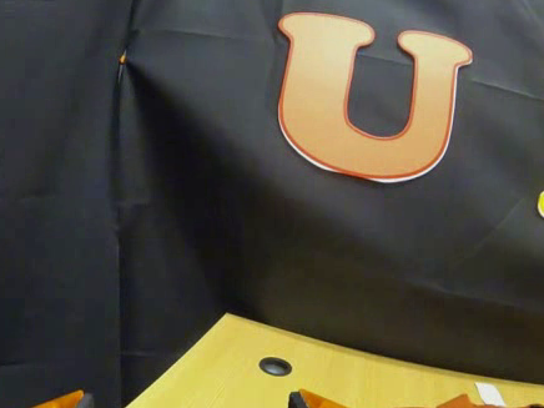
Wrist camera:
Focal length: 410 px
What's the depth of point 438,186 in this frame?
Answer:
Approximately 59.5 centimetres.
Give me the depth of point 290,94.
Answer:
Approximately 64.6 centimetres.
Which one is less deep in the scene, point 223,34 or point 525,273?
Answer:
Point 525,273.
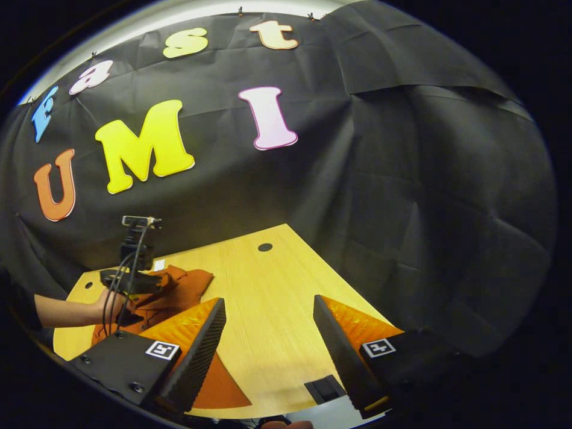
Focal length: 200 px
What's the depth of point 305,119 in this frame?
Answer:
Approximately 70.1 centimetres.
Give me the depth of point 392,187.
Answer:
Approximately 71.8 centimetres.
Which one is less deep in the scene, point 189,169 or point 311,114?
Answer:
Point 189,169.
